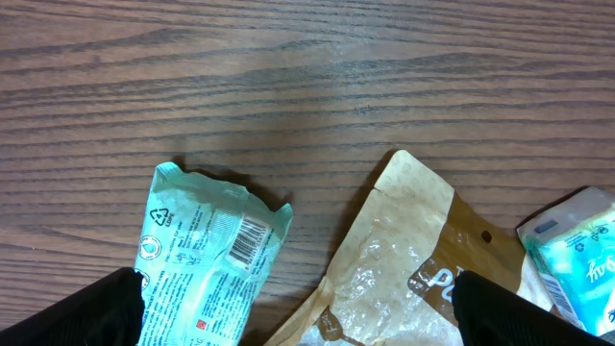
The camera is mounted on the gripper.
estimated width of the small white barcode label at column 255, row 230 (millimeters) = 15
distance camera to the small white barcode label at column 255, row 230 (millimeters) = 168
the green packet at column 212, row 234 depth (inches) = 7
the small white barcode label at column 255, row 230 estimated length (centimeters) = 3
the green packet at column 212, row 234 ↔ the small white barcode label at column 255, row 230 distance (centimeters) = 2
